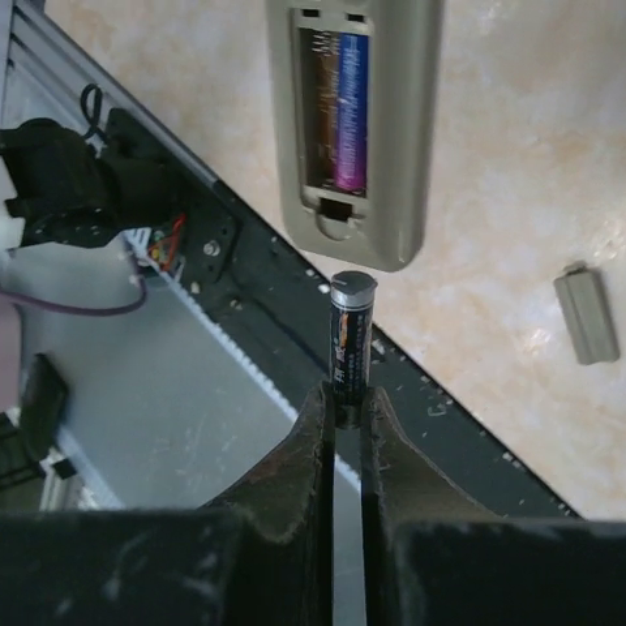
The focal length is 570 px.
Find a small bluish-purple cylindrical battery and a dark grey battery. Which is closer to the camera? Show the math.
Small bluish-purple cylindrical battery: pixel (350, 163), depth ≈ 16.3 cm
Dark grey battery: pixel (354, 286), depth ≈ 11.7 cm
Compare the depths: 11.7 < 16.3
Closer: dark grey battery
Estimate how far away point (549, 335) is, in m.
0.350
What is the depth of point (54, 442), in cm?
79.3
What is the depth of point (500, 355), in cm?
37.3
